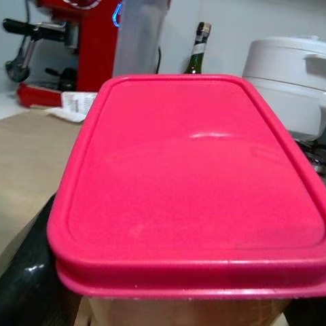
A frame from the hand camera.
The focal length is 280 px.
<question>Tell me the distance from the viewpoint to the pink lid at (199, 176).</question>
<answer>roughly 6.7 centimetres</answer>
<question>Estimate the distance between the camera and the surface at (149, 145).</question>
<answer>roughly 7.3 centimetres</answer>
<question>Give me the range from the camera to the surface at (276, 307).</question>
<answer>roughly 6.7 centimetres</answer>
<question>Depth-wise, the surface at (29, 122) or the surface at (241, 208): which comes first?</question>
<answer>the surface at (241, 208)</answer>
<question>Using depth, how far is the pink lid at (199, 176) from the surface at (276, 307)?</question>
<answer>roughly 3.6 centimetres</answer>
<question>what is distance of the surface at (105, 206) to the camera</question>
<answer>roughly 6.0 centimetres</answer>
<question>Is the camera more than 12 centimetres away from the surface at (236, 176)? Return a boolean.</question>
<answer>false</answer>
